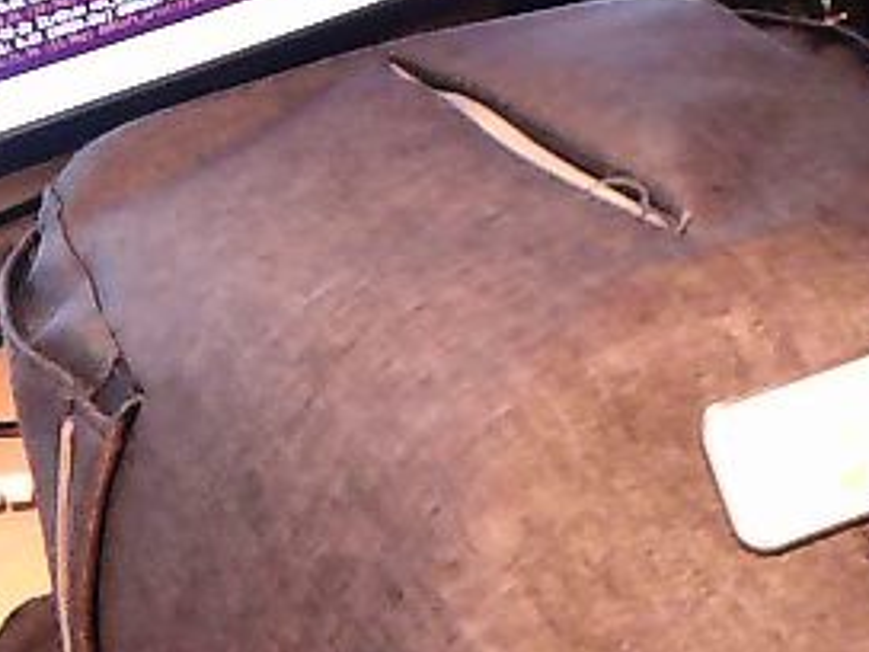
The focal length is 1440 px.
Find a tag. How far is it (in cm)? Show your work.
Location: (819, 455)
Endpoints: (815, 378), (863, 520)
Size in the image = √((863 - 815)² + (520 - 378)²) = 150 px
Real size ≈ 2.8 cm
Distance from the camera = focal length × real size / size in the image = 1440 × 2.8 / 150 = 26.9 cm
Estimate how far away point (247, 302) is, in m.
0.35
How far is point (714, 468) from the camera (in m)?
0.27
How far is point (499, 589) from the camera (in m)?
0.26
